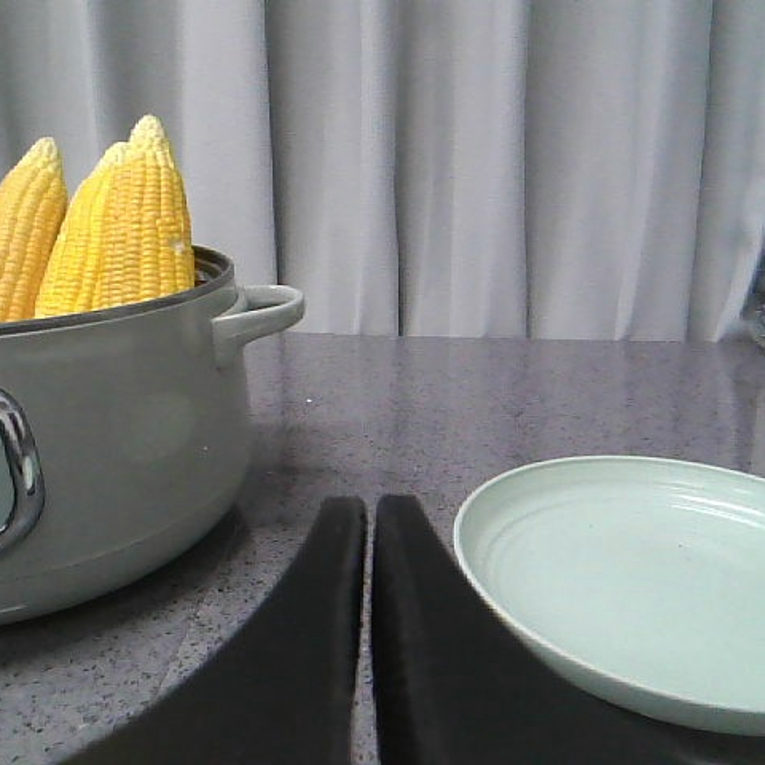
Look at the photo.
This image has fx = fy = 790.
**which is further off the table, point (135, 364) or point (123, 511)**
It's point (135, 364).

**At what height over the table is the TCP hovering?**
The drop is 14.5 cm.

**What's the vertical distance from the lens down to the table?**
The camera is at 20.8 cm.

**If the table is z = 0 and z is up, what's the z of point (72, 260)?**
Its height is 13.7 cm.

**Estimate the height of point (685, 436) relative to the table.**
Its height is 0.0 cm.

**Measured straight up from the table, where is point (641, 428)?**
Its height is 0.0 cm.

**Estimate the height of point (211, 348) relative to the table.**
It's 11.1 cm up.

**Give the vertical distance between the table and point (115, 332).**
It's 12.9 cm up.

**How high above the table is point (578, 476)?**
Its height is 2.3 cm.

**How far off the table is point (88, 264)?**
It's 13.5 cm up.

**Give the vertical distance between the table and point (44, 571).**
Its height is 4.0 cm.

